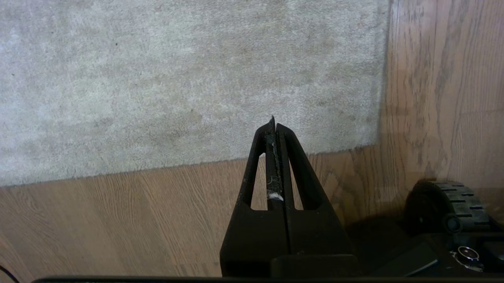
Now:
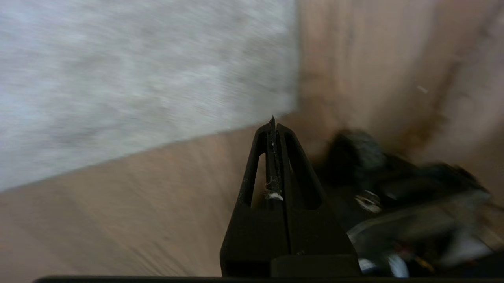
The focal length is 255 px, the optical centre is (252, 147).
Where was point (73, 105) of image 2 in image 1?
[169, 108]
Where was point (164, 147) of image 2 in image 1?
[235, 161]
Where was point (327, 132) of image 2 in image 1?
[408, 177]
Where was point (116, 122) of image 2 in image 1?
[199, 129]
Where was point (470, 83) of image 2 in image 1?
out of view
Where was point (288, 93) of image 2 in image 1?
[367, 124]
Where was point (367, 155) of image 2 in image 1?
[462, 206]
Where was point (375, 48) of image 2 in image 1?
[475, 87]
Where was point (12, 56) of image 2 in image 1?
[138, 61]
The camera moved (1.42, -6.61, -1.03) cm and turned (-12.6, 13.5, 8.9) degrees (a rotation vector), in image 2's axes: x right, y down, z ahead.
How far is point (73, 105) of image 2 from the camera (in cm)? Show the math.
Match in image 1: (169, 108)
Lens distortion: small
Without the rotation = (169, 108) rotated by (12.6, -13.5, -8.9) degrees = (77, 60)
Parallax in y = 60 - 105 = -45 px
Pixels from centre = 60 - 147 = -87 px
Depth = (focal length * move down - pixels from centre * move ahead) / parallax = (255 * (-6.61) - (-87) * (-1.03)) / (-45) = (-1685.55 - 89.61) / (-45) = -1775.16 / (-45) = 39.4 cm
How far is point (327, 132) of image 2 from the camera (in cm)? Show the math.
Match in image 1: (408, 177)
Lens distortion: small
Without the rotation = (408, 177) rotated by (12.6, -13.5, -8.9) degrees = (334, 103)
Parallax in y = 103 - 132 = -29 px
Pixels from centre = 103 - 147 = -44 px
Depth = (focal length * move down - pixels from centre * move ahead) / parallax = (255 * (-6.61) - (-44) * (-1.03)) / (-29) = (-1685.55 - 45.32) / (-29) = -1730.87 / (-29) = 59.7 cm
